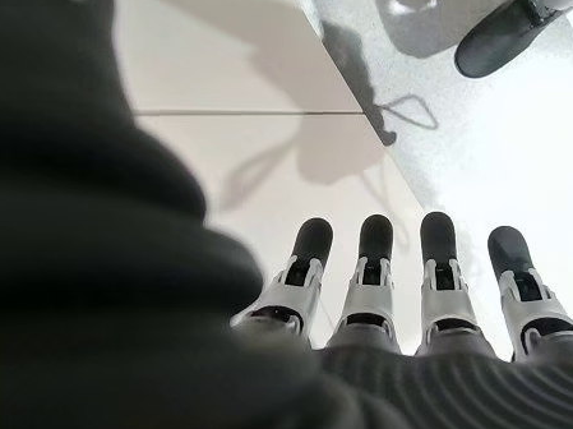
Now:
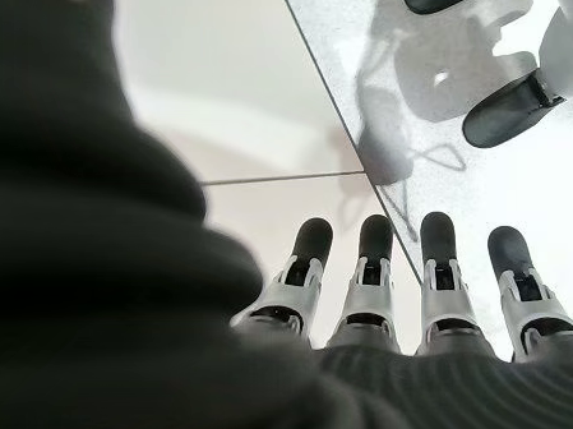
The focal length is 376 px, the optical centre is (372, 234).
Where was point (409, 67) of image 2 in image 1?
[394, 0]
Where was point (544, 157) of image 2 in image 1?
[538, 80]
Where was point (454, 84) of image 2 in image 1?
[443, 14]
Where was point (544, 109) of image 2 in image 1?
[535, 29]
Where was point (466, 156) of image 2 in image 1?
[461, 88]
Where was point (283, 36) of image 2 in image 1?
out of view
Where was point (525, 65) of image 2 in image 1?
out of view
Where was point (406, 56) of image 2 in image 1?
out of view
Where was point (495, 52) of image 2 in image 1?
out of view
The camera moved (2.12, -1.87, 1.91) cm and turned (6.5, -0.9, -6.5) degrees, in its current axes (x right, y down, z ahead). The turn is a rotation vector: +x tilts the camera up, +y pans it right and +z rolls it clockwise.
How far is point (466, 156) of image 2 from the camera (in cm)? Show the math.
Same point in image 1: (461, 88)
Lens distortion: small
With the camera's turn undone = (461, 88) rotated by (-6.5, 0.9, 6.5) degrees = (477, 145)
Disparity in x = 477 - 466 = 11 px
Pixels from centre = 477 - 372 = 105 px
Depth = (focal length * move right - pixels from centre * move ahead) / disparity = (376 * 2.12 - 105 * 1.91) / 11 = (797.12 - 200.55) / 11 = 596.57 / 11 = 54.2 cm
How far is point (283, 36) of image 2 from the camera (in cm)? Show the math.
Same point in image 1: out of view, so can't triangulate
Depth by eye ~ 42.6 cm
